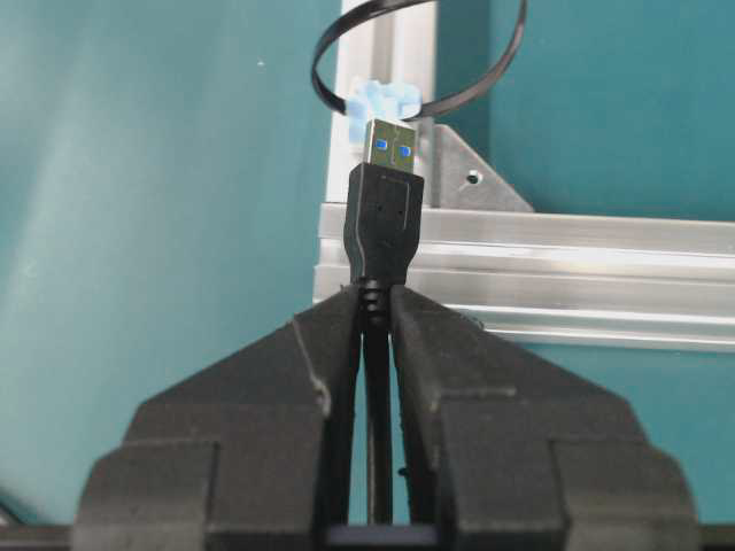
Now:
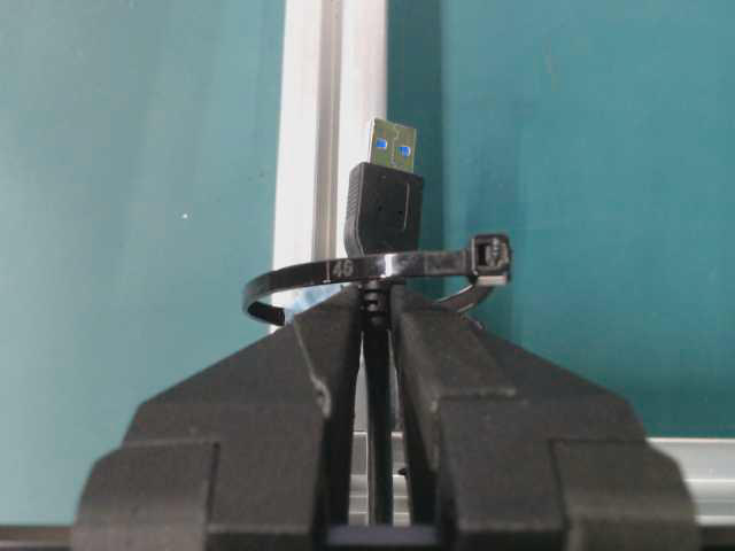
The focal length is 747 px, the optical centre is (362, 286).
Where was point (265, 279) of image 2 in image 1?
[332, 26]
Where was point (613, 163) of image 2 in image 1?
[645, 25]
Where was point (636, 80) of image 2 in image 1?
out of view
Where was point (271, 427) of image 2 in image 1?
on the gripper
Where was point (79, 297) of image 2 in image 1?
[168, 127]
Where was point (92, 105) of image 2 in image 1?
out of view
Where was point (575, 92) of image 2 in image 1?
out of view
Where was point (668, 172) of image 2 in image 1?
[697, 32]
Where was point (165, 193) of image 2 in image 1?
[244, 46]
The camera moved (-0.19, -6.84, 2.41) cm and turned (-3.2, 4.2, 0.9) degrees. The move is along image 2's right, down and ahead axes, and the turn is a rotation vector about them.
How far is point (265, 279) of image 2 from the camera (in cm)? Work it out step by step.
Match in image 1: (332, 26)
Lens distortion: small
Corrected for the turn = (332, 26) rotated by (3.2, -4.2, -0.9) degrees = (271, -23)
Disparity in y = -23 - 279 = -302 px
Pixels from centre = -23 - 286 = -309 px
Depth = (focal length × move down - pixels from centre × move ahead) / disparity = (747 × (-6.84) - (-309) × 2.41) / (-302) = (-5109.48 - (-744.69)) / (-302) = -4364.79 / (-302) = 14.5 cm
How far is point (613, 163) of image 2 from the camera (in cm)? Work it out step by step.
Match in image 1: (645, 25)
Lens distortion: small
Corrected for the turn = (645, 25) rotated by (3.2, -4.2, -0.9) degrees = (585, -20)
Disparity in y = -20 - 163 = -183 px
Pixels from centre = -20 - 286 = -306 px
Depth = (focal length × move down - pixels from centre × move ahead) / disparity = (747 × (-6.84) - (-306) × 2.41) / (-183) = (-5109.48 - (-737.46)) / (-183) = -4372.02 / (-183) = 23.9 cm
